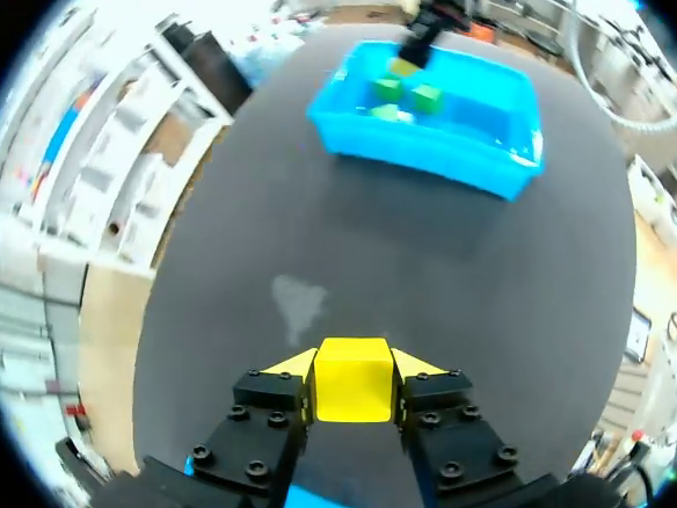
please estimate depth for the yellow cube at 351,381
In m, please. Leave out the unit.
0.092
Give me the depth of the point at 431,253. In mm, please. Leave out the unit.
226
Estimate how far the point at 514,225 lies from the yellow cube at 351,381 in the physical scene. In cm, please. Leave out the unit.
23.2
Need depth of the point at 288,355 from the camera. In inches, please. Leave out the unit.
9.2
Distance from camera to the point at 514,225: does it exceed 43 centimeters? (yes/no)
no
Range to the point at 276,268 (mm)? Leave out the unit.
262
